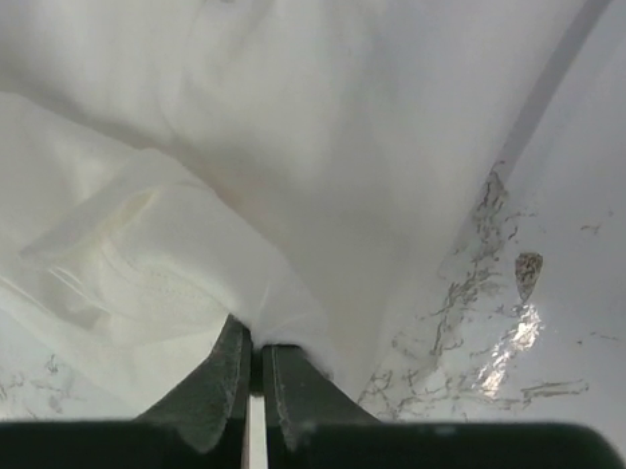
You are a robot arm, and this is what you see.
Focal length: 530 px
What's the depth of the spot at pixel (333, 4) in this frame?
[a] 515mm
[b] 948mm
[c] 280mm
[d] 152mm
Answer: [d]
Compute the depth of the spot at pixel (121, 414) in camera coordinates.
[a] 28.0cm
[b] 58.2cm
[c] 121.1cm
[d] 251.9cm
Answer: [a]
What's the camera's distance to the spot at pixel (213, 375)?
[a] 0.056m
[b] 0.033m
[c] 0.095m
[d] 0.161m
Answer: [c]
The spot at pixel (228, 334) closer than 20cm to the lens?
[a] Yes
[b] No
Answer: [a]
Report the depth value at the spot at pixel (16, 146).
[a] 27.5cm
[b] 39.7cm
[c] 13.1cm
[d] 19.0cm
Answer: [d]
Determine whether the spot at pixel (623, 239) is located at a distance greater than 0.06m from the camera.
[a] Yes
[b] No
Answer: [a]
